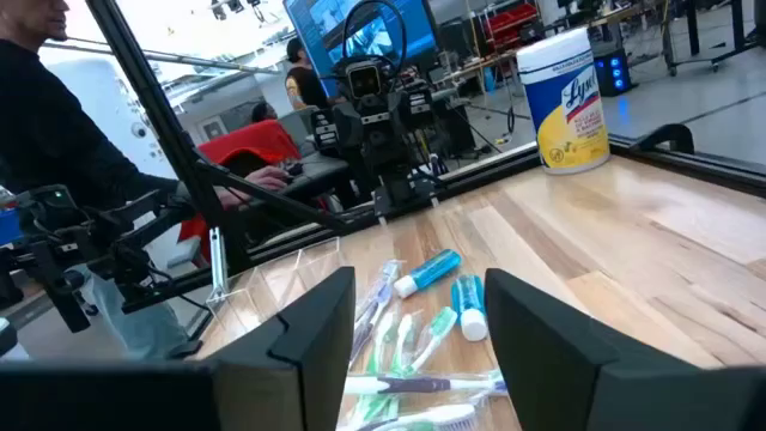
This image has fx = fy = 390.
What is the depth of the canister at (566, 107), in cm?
61.3
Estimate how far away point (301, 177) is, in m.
1.218
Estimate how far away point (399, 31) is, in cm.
113.1
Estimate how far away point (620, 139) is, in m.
0.644
